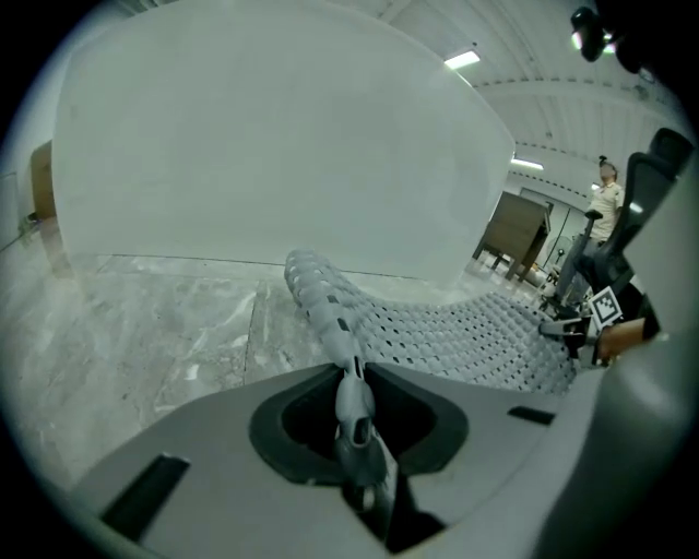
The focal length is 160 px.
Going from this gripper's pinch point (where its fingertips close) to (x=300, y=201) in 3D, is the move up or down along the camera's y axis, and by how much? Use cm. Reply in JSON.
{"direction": "up", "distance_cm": 20.9}

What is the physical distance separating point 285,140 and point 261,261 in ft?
0.825

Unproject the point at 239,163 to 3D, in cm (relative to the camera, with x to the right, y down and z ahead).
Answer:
(-20.1, -21.1, 22.8)

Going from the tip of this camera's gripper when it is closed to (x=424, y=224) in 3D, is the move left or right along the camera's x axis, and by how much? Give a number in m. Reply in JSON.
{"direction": "right", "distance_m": 0.190}

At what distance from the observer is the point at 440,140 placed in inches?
11.55

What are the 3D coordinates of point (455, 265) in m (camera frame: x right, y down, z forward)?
(0.387, -0.050, 0.547)

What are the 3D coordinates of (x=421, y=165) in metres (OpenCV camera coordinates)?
(0.163, -0.266, 0.321)

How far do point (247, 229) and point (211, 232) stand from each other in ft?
0.260

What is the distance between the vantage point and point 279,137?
225mm

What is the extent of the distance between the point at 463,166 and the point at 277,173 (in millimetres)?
462

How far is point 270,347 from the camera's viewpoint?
0.621 feet

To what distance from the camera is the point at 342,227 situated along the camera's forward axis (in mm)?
357

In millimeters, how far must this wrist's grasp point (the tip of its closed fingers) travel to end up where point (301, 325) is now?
149

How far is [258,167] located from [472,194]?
564 mm

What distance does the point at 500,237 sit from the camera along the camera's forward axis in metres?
1.220

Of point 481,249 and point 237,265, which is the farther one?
point 481,249

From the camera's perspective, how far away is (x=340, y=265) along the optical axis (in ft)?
1.339

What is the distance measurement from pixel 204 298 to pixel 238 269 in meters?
0.107

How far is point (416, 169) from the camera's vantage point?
1.069 ft

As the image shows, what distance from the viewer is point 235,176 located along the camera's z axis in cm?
23.7

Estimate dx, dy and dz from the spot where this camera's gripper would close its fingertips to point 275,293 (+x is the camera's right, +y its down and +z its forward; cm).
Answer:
(-14.2, -2.9, 16.8)

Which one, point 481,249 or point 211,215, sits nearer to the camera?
point 211,215

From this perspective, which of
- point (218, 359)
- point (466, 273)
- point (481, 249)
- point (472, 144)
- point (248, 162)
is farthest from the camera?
point (481, 249)

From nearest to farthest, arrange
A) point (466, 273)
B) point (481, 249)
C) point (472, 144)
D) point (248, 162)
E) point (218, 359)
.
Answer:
point (218, 359), point (248, 162), point (472, 144), point (466, 273), point (481, 249)

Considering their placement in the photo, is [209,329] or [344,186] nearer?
[209,329]

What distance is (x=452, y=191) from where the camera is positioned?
380 mm

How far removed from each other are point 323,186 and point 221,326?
30.1cm
